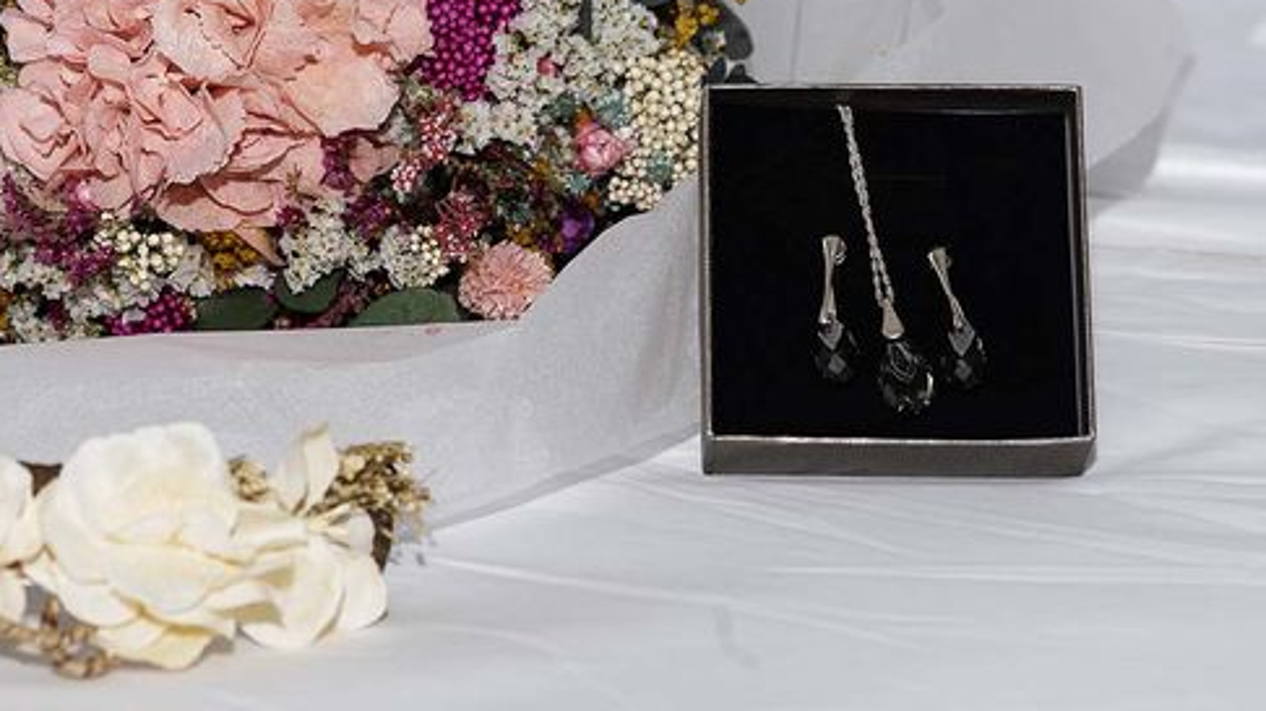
1. How long would the silver earring located at 959,332 be if I held it up to a ruler? I need it in m. Roughly is fine. Digits only.
0.03
2. how long is the teardrop gemstone earring located at 829,321
I need it in m. Roughly is fine. Digits only.
0.03
